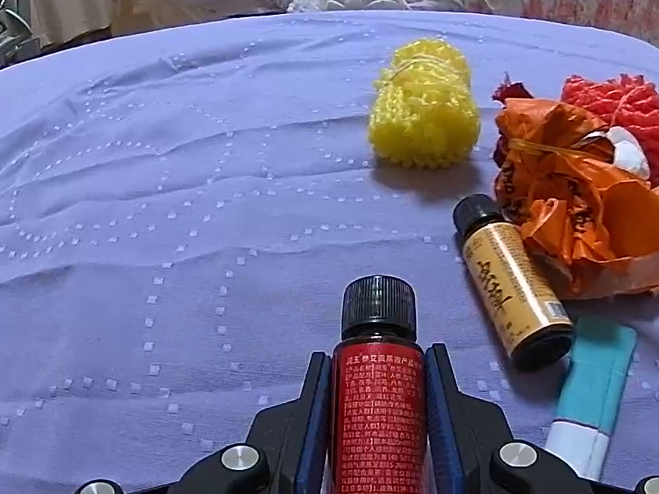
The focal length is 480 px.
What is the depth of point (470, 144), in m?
0.219
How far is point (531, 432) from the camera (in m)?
0.136
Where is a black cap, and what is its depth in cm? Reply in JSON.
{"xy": [376, 303], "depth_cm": 11.7}
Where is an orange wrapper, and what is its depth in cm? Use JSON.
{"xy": [610, 236], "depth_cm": 15.7}
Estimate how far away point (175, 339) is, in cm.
15.7
